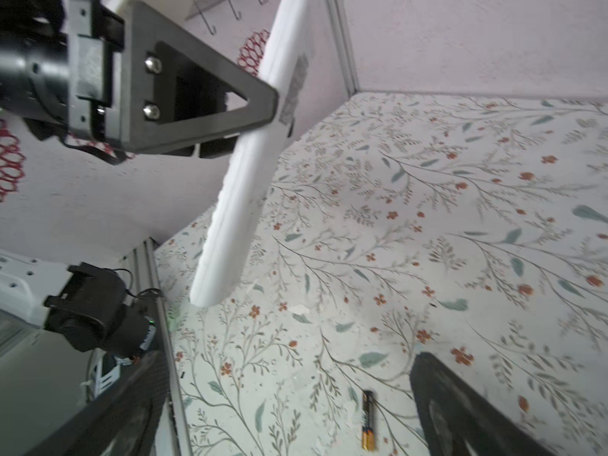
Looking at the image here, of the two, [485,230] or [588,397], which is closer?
[588,397]

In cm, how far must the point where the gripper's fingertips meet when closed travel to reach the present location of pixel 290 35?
14.7

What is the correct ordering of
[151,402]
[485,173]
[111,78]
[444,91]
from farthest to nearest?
[444,91] → [485,173] → [111,78] → [151,402]

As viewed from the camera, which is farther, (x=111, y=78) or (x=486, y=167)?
(x=486, y=167)

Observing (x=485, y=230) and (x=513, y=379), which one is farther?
(x=485, y=230)

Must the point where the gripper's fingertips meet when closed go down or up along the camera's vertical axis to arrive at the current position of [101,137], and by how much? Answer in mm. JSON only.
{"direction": "up", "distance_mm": 91}

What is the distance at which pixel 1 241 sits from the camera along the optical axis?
505mm

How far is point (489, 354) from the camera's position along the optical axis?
249mm

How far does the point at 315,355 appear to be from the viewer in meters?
0.30

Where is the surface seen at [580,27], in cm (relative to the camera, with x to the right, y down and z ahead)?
(41.9, -28.6, 40.3)

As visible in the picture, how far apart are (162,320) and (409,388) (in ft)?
1.29

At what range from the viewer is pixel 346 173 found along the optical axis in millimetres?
515

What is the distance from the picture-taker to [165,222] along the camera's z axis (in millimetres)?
677

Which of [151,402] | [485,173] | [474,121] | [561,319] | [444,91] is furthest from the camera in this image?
[444,91]

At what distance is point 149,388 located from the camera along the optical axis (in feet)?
0.27

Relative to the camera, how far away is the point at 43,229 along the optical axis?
21.16 inches

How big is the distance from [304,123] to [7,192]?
72.3cm

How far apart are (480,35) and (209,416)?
742mm

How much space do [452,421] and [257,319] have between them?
319 mm

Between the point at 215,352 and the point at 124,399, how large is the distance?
12.55 inches

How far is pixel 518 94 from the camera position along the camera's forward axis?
1.643 ft

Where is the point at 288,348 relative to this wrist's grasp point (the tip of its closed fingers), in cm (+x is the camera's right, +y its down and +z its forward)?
(-1.5, 9.3, 22.7)

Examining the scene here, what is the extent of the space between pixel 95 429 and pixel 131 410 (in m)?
0.01

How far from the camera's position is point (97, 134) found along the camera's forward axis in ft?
0.39

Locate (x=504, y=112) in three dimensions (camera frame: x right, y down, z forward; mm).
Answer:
(350, -191, 462)

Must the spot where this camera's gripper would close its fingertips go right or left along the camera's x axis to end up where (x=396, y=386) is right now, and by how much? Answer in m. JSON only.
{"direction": "right", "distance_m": 0.096}

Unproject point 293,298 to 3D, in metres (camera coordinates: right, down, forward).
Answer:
(-0.017, 0.094, 0.368)
